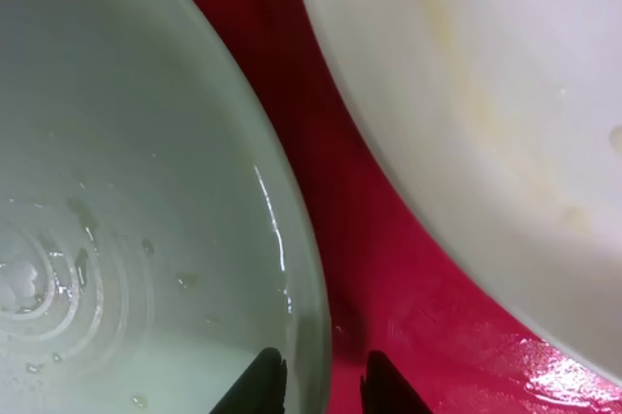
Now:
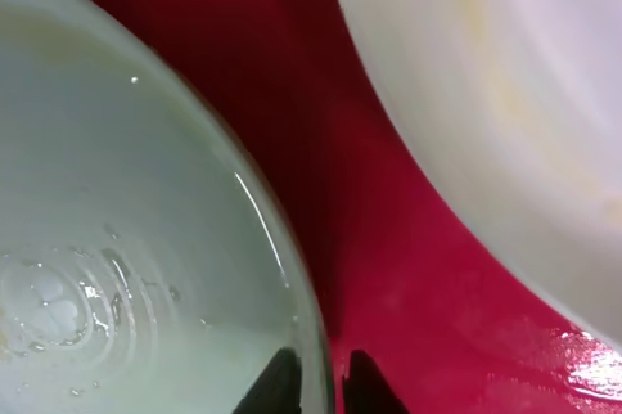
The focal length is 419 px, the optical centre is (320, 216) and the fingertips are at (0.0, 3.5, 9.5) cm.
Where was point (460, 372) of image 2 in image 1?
[422, 378]
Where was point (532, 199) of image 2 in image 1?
[494, 205]
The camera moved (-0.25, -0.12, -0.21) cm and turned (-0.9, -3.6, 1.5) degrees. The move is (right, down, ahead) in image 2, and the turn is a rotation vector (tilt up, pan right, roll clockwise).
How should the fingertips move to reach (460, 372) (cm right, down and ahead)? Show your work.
Match in image 1: (422, 378)
Lens distortion: small
Without the rotation = (422, 378) rotated by (0.9, 3.6, -1.5) degrees = (454, 370)
Disparity in x = 454 - 460 = -6 px, too small to triangulate
Depth ≈ 10.2 cm
Right of the camera = (x - centre x) × depth / focal length = (460 - 320) × 10.2 / 419 = 3.4 cm
Down from the camera = (y - centre y) × depth / focal length = (372 - 216) × 10.2 / 419 = 3.8 cm
From the fingertips = (right, down, depth) - fingertips = (3.4, 3.8, 10.2) - (0.0, 3.5, 9.5) = (3.4, 0.3, 0.7) cm
Would the fingertips close on that exact spot? maybe
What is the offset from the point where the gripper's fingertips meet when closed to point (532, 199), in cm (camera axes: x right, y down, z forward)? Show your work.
Match in image 1: (494, 205)
Lens distortion: small
Without the rotation = (494, 205) rotated by (0.9, 3.6, -1.5) degrees = (525, 193)
Disparity in x = 525 - 532 = -7 px, too small to triangulate
Depth ≈ 7.8 cm
Right of the camera = (x - centre x) × depth / focal length = (532 - 320) × 7.8 / 419 = 3.9 cm
Down from the camera = (y - centre y) × depth / focal length = (199 - 216) × 7.8 / 419 = -0.3 cm
From the fingertips = (right, down, depth) - fingertips = (3.9, -0.3, 7.8) - (0.0, 3.5, 9.5) = (3.9, -3.8, -1.7) cm
Would the fingertips close on that exact spot? no
